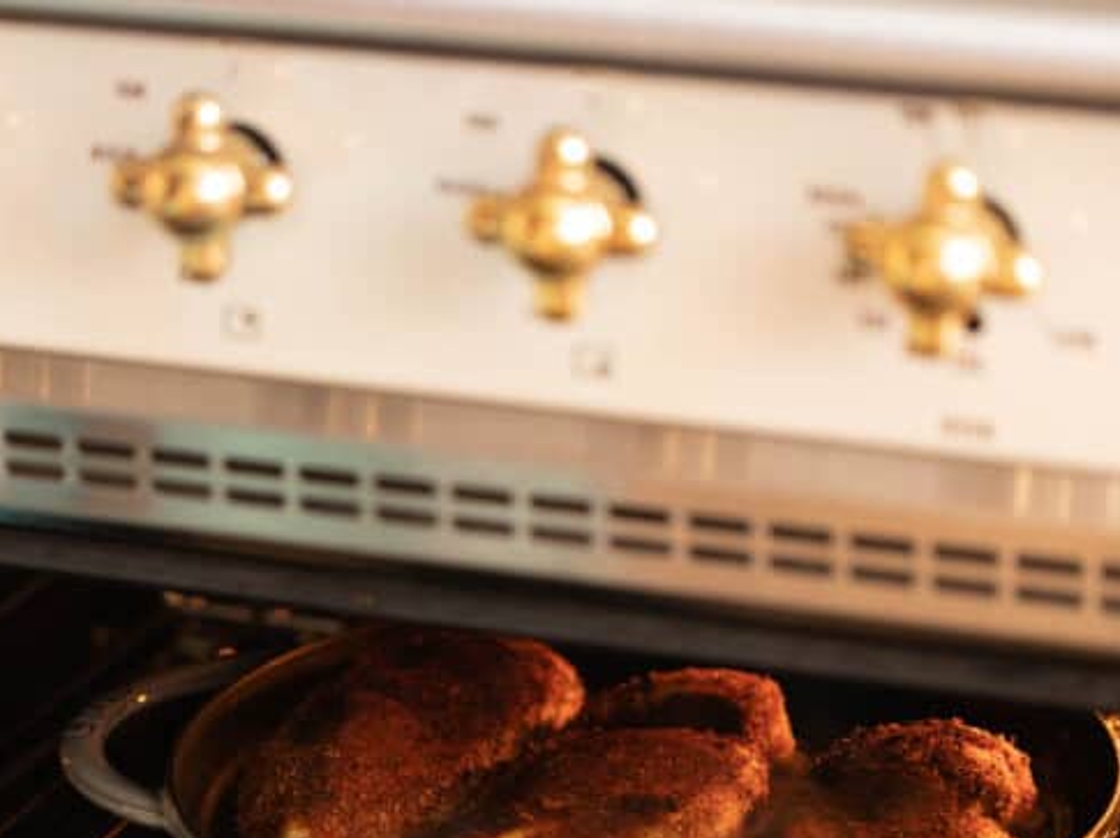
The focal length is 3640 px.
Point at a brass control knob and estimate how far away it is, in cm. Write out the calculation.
Pixel: (945, 257)
Edges: (911, 349), (982, 188)
Apparent size = sqrt((982 - 911)**2 + (349 - 188)**2) = 176 px
Real size ~ 4.8 cm
Depth = focal length * real size / apparent size = 3640 * 4.8 / 176 = 99.3 cm
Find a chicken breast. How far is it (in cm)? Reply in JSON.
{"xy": [585, 834], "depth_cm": 121.4}
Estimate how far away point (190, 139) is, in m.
1.057
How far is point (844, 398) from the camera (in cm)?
104.2
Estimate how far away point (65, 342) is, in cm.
111.1
